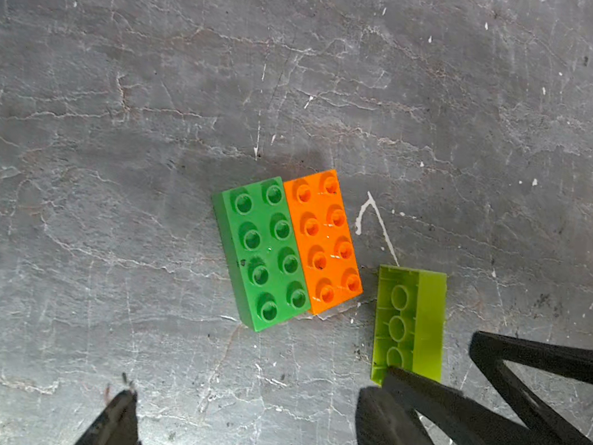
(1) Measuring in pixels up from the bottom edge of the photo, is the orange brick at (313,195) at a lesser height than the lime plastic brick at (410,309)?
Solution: No.
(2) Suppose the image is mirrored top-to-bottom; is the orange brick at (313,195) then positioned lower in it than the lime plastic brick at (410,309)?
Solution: Yes.
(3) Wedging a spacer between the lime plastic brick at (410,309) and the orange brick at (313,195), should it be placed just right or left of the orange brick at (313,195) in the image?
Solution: Right.
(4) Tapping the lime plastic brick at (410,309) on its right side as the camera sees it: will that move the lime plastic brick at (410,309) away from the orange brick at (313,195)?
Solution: No.
